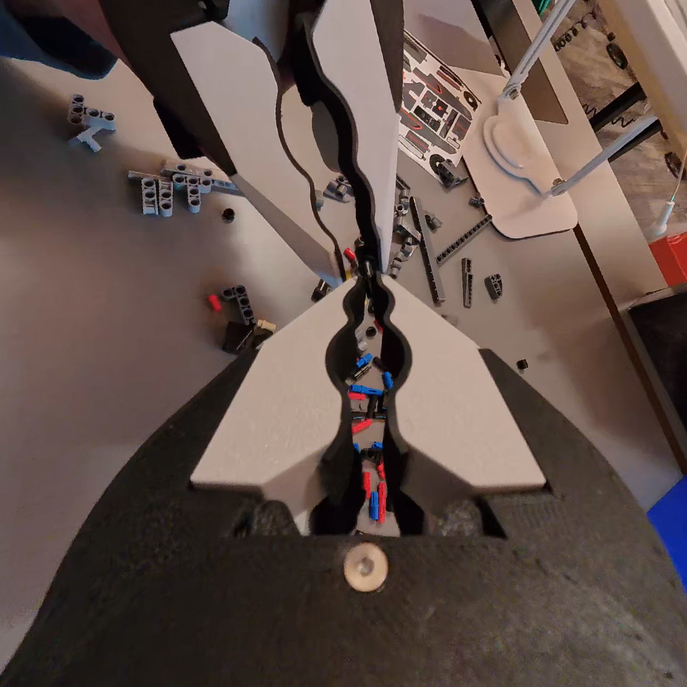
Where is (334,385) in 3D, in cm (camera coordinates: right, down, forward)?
(-0.1, 0.9, 8.6)

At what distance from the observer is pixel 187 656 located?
4.7 cm

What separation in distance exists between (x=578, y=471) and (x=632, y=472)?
1.323ft

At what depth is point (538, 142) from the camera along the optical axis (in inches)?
17.23

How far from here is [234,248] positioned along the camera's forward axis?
9.92 inches

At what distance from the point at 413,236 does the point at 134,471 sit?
282 millimetres

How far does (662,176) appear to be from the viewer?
2.468 meters

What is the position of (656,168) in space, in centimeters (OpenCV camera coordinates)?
(234.8, -131.9, 245.9)

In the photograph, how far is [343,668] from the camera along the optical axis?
45 millimetres

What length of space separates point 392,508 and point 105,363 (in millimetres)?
193

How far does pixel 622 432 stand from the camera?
371 mm

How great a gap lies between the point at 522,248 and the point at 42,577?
1.427 ft

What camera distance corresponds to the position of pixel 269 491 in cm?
6.6

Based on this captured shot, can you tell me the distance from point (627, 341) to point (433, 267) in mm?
290

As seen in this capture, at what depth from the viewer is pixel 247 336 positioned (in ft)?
0.744

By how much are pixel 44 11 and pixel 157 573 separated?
221 mm

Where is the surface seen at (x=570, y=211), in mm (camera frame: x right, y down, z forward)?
(288, -169, 429)

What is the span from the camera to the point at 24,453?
0.190 meters
